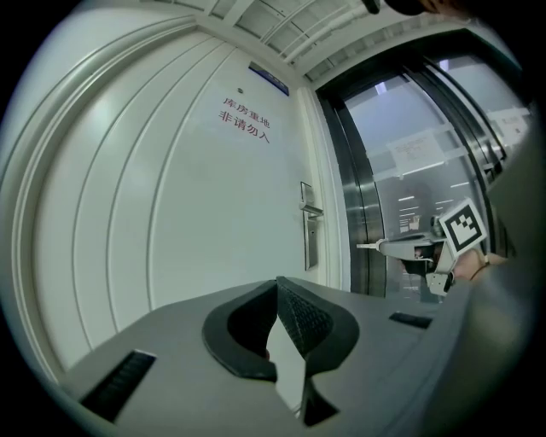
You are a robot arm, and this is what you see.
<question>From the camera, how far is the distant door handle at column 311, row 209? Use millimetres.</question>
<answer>388 mm.</answer>
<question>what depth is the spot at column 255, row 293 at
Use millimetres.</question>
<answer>82 mm.</answer>
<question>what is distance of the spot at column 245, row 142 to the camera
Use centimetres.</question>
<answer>34.6 cm.</answer>
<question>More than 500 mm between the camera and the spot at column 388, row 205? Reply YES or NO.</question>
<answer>YES.</answer>
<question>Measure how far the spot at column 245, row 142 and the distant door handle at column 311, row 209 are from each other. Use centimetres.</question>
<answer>28.8 cm.</answer>
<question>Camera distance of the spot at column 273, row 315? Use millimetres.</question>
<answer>94 mm.</answer>
